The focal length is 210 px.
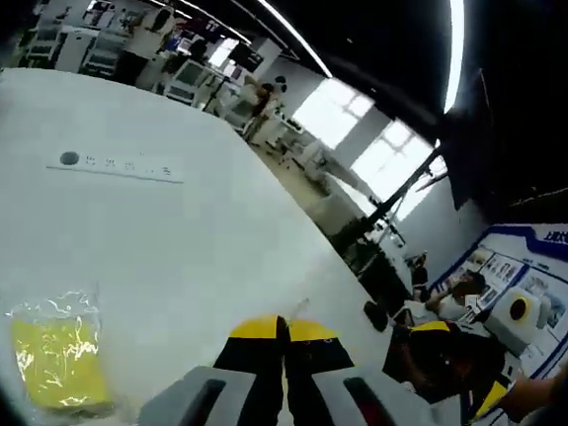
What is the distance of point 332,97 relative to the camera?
192.90 inches

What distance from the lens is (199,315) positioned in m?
0.22

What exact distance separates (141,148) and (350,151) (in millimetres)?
4903

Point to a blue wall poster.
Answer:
[555,268]

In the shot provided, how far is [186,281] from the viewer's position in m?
0.24

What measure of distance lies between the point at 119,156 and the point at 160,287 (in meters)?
0.28

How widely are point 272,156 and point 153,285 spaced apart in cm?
433.1

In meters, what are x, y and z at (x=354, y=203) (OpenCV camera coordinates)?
(0.689, -0.100, 1.979)

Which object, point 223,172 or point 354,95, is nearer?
point 223,172

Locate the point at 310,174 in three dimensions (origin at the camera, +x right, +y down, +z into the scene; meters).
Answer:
(0.623, -0.902, 4.818)

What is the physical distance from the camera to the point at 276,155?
4.54 meters

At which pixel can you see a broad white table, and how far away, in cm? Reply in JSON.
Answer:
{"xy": [160, 228], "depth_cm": 27.4}

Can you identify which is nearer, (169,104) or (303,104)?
(169,104)

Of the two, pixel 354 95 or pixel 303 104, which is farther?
pixel 303 104

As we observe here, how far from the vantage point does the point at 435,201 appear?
356.6 centimetres

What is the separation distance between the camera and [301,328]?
8.6 centimetres

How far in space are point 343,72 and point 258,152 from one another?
3.21 meters

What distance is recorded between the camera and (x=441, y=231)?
3457 mm

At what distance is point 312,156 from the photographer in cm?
477.6
